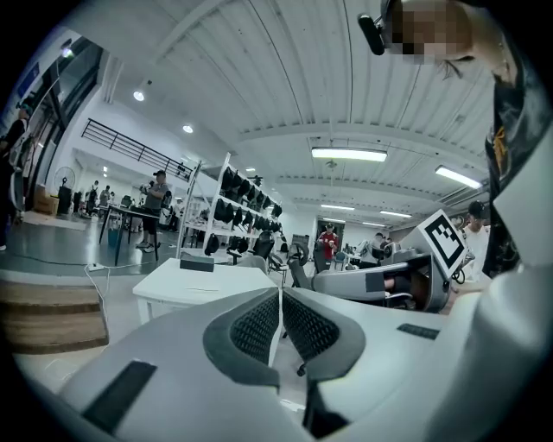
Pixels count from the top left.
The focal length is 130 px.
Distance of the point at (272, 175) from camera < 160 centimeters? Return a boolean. False
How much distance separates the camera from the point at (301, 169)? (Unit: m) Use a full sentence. The distance from the camera to the point at (301, 169) is 3.304 meters.
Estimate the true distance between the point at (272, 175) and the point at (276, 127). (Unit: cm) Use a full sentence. The point at (272, 175) and the point at (276, 127) sit about 196.7 centimeters from each other.
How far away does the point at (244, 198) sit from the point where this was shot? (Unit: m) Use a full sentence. Along the camera's viewing axis, the point at (244, 198) is 2.226 meters out.
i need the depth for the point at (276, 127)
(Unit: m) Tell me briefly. The depth of the point at (276, 127) is 1.977 meters.
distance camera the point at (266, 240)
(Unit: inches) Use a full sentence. From the lens, the point at (266, 240) is about 72.9 inches away.
